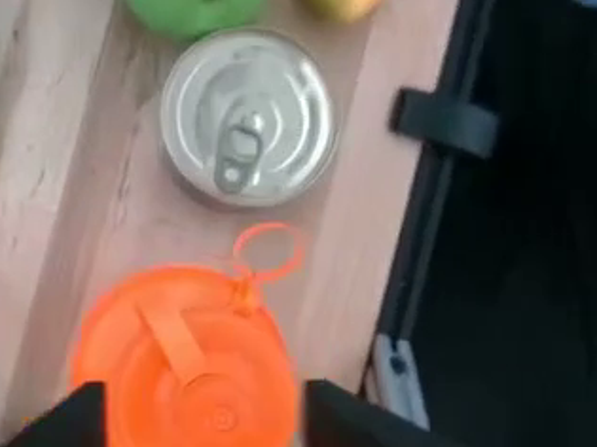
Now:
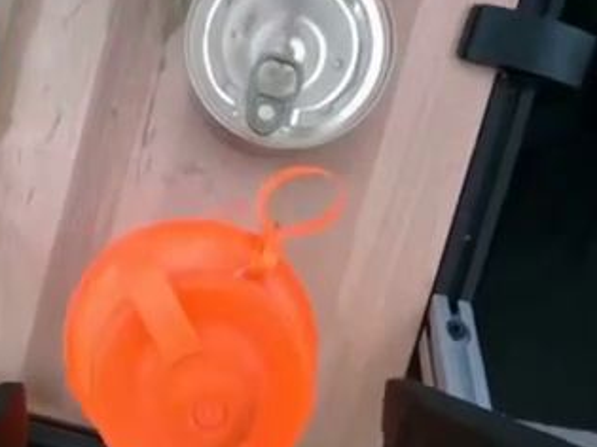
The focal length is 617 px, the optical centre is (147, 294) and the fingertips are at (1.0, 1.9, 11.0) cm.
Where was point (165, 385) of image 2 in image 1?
[180, 402]
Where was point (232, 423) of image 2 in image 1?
[239, 431]
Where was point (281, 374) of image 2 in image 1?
[272, 392]
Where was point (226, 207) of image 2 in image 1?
[195, 255]
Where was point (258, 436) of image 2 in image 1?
[257, 444]
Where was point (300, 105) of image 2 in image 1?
[261, 168]
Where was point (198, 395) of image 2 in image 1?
[212, 408]
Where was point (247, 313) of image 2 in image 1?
[244, 342]
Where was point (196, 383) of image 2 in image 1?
[209, 398]
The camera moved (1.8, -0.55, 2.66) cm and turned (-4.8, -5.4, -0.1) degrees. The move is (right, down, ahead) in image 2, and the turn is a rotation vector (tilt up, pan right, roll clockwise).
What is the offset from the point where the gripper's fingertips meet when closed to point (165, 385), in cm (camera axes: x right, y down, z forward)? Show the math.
Match in image 1: (180, 402)
Lens distortion: small
Corrected for the turn = (180, 402) rotated by (4.8, 5.4, 0.1) degrees = (238, 350)
Disparity in x = 238 - 165 = 73 px
Pixels from centre = 238 - 147 = 91 px
Depth = (focal length · move right - pixels from centre · move ahead) / disparity = (617 · 1.8 - 91 · 2.66) / 73 = (1110.6 - 242.06) / 73 = 868.54 / 73 = 11.9 cm
Right of the camera = (x - centre x) · depth / focal length = (165 - 147) · 11.9 / 617 = 0.3 cm
Down from the camera = (y - centre y) · depth / focal length = (385 - 294) · 11.9 / 617 = 1.8 cm
Offset = (right, down, depth) - fingertips = (0.3, 1.8, 11.9) - (1.0, 1.9, 11.0) = (-0.7, -0.1, 0.9) cm
Between the fingers? maybe
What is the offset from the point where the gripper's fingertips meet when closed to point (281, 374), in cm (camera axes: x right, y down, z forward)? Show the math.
Match in image 1: (272, 392)
Lens distortion: small
Corrected for the turn = (272, 392) rotated by (4.8, 5.4, 0.1) degrees = (332, 342)
Disparity in x = 332 - 281 = 51 px
Pixels from centre = 332 - 147 = 185 px
Depth = (focal length · move right - pixels from centre · move ahead) / disparity = (617 · 1.8 - 185 · 2.66) / 51 = (1110.6 - 492.1) / 51 = 618.5 / 51 = 12.1 cm
Right of the camera = (x - centre x) · depth / focal length = (281 - 147) · 12.1 / 617 = 2.6 cm
Down from the camera = (y - centre y) · depth / focal length = (374 - 294) · 12.1 / 617 = 1.6 cm
Offset = (right, down, depth) - fingertips = (2.6, 1.6, 12.1) - (1.0, 1.9, 11.0) = (1.6, -0.3, 1.1) cm
Between the fingers? maybe
